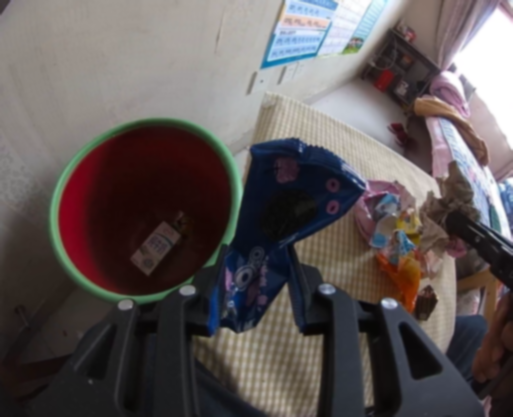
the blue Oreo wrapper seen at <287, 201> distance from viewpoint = 102 mm
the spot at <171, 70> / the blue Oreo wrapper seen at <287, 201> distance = 380 mm
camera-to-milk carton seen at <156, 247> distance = 378 mm
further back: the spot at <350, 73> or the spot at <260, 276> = The spot at <350, 73>
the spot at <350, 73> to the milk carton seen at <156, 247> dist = 1937 mm
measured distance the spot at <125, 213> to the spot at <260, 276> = 355 mm
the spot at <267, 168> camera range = 97 mm
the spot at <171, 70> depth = 316 mm
